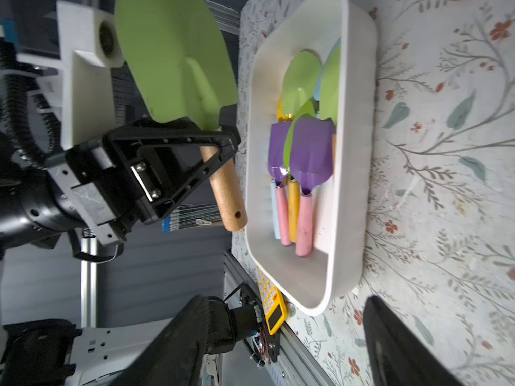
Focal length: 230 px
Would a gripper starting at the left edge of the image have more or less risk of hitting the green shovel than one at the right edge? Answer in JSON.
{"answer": "more"}
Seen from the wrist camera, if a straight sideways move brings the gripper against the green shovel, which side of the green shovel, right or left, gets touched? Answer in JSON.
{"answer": "right"}
